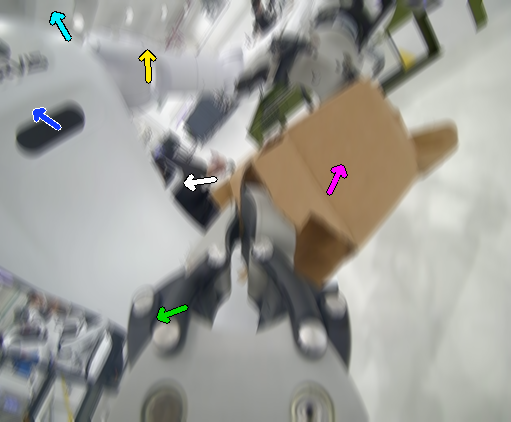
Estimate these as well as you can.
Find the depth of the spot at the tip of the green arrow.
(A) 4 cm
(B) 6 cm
B
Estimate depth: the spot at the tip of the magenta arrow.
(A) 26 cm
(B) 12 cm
B
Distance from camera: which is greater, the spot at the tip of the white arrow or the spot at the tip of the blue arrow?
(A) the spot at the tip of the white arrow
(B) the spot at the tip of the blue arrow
A
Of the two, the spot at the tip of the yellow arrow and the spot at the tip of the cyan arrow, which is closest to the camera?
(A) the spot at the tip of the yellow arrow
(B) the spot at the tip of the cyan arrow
A
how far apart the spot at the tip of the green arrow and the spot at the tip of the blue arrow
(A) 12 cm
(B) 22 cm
B
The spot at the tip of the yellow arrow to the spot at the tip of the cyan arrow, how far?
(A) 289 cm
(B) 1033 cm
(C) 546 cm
C
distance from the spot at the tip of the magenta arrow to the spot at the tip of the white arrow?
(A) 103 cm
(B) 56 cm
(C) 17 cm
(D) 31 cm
A
